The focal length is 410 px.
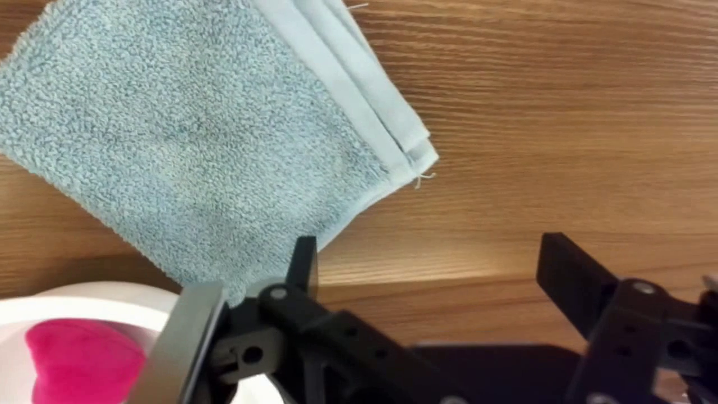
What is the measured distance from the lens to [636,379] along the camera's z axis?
0.075 m

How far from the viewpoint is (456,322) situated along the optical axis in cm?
33.1

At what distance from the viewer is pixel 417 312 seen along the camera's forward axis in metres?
0.320

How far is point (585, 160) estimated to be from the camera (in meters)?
0.275

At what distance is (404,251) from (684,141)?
0.667 feet

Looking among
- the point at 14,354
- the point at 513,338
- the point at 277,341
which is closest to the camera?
the point at 277,341

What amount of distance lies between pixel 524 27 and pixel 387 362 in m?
0.216

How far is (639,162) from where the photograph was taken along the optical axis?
0.282 m

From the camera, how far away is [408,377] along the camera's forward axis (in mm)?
77

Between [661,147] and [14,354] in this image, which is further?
[661,147]

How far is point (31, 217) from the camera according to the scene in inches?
9.42

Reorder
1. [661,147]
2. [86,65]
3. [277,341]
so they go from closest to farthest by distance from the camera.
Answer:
[277,341] < [86,65] < [661,147]

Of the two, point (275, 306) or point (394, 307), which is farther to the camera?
point (394, 307)

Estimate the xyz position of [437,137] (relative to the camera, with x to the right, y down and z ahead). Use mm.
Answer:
(47, -41, 254)

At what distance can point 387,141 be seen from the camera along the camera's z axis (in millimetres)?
236

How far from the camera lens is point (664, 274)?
33.6 cm

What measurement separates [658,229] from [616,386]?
299 mm

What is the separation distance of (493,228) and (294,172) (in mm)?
146

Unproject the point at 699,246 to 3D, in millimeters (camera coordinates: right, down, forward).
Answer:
(269, 34, 329)

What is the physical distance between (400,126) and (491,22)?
7.5cm

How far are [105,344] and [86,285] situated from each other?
42 millimetres

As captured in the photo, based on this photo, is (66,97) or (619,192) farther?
(619,192)

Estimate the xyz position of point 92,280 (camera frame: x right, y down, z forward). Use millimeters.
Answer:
(-172, 49, 263)
